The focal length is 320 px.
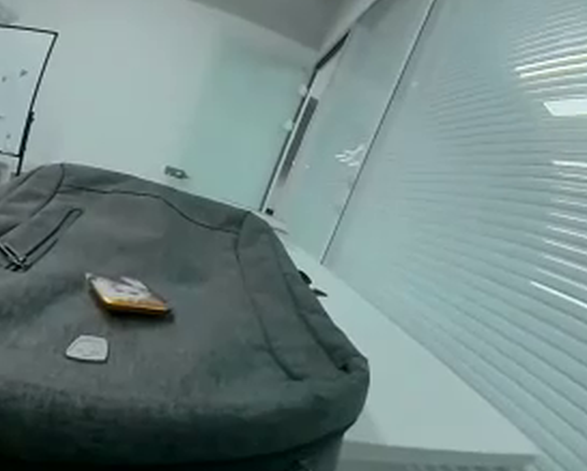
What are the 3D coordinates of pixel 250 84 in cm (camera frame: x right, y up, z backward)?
(-37.7, 135.0, -293.7)

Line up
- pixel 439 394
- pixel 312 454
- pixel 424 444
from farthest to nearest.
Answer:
pixel 439 394 → pixel 424 444 → pixel 312 454

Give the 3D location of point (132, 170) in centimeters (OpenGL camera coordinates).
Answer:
(-140.1, 61.8, -280.6)

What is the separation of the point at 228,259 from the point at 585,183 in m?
0.495

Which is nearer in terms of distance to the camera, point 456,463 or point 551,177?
point 456,463

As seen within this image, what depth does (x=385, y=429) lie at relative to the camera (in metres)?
0.208

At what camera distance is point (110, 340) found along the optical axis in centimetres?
15.2

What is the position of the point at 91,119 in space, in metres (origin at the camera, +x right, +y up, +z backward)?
(-1.722, 1.093, -2.668)

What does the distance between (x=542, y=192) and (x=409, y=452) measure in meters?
0.461

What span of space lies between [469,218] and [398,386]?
0.405 meters

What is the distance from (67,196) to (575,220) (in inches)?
25.31

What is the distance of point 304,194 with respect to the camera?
5.593ft

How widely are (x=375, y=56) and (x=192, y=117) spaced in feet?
6.121

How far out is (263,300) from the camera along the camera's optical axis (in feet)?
0.907

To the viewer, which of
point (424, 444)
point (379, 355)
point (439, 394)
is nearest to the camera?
point (424, 444)

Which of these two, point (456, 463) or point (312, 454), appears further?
point (456, 463)

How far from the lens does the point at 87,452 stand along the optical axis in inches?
2.34

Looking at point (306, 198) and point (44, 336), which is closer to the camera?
point (44, 336)

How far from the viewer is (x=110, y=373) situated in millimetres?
126

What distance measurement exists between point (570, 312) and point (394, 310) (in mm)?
382

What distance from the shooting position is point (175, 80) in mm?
2798

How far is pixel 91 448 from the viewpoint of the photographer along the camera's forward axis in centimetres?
6.0

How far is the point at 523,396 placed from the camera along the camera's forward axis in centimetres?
33.6
